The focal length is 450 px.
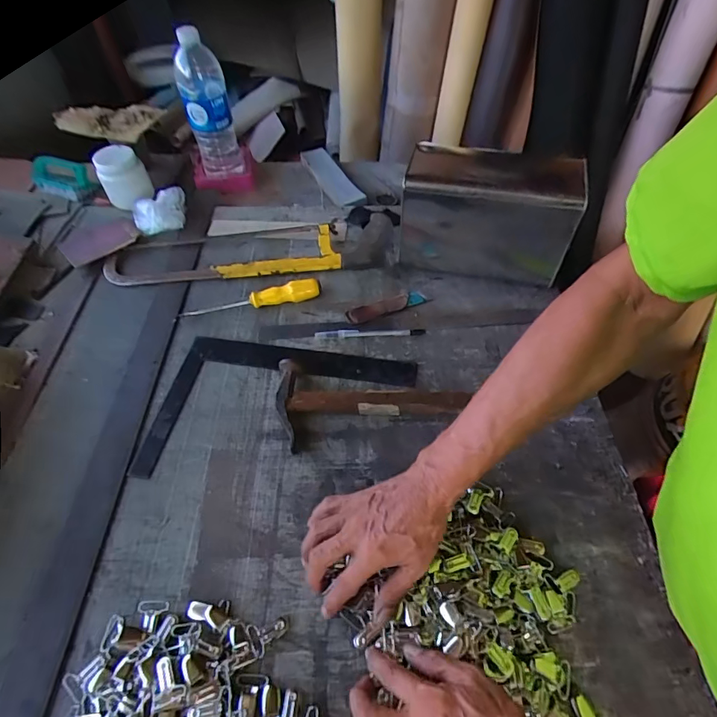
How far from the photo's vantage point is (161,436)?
537 millimetres

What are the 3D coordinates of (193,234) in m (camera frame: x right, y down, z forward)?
(-0.283, -0.212, 0.766)

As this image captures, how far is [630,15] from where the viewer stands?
3.492ft

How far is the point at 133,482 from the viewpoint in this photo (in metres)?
0.506

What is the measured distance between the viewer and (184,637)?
404 millimetres

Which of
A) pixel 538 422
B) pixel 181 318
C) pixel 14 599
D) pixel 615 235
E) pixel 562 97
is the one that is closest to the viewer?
pixel 538 422

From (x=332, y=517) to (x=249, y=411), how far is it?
0.193 m

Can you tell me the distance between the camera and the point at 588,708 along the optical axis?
0.371 meters

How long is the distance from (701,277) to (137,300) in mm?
686

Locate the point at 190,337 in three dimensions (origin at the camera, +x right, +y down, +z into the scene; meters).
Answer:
(-0.237, -0.030, 0.630)

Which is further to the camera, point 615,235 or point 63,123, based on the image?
point 615,235

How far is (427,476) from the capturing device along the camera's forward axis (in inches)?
15.86

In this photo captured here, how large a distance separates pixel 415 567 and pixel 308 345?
1.091 feet

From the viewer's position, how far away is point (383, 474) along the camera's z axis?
507mm

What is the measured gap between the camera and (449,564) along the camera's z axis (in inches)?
16.39

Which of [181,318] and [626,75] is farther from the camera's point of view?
[626,75]

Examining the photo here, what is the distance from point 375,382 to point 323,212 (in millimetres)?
392

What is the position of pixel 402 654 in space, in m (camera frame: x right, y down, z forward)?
(0.038, 0.255, 0.385)

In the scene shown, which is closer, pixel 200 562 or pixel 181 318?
pixel 200 562

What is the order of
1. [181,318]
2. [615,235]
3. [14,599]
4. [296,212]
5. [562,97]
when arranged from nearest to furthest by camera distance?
[14,599] → [181,318] → [296,212] → [562,97] → [615,235]

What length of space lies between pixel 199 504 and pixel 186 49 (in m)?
0.750

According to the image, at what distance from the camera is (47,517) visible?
48.9cm

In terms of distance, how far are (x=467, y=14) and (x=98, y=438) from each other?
134.5cm
